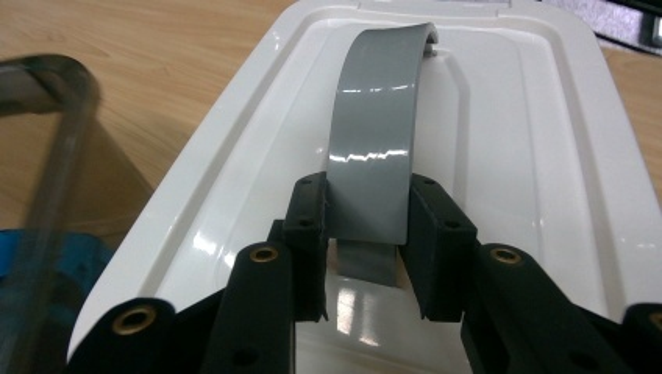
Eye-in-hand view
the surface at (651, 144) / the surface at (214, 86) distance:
0.369 m
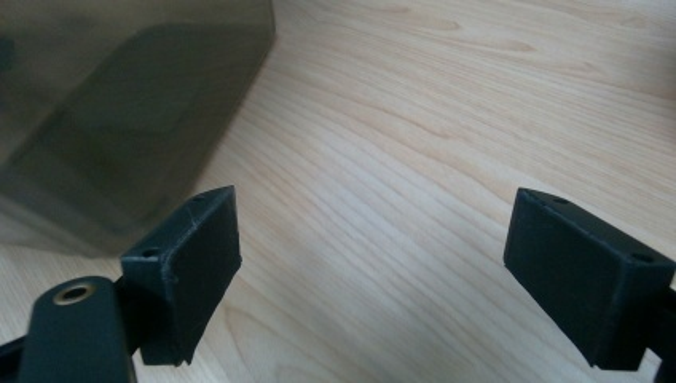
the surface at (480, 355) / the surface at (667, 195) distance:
0.108 m
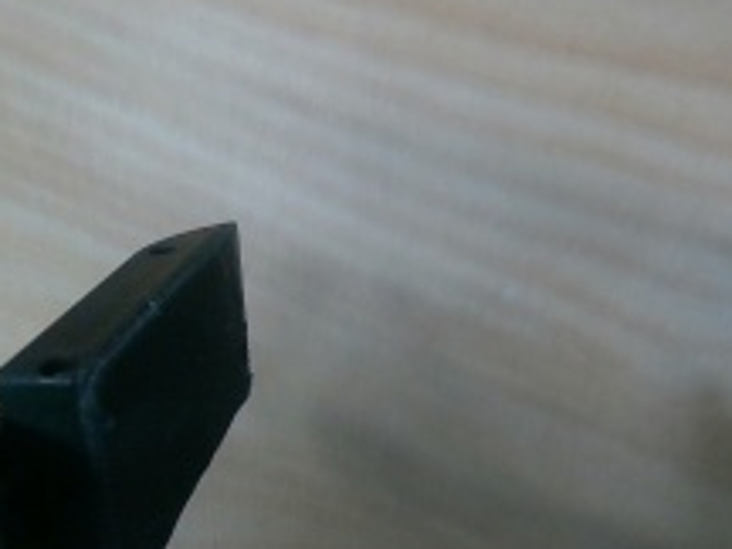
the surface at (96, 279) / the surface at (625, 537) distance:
0.096 m
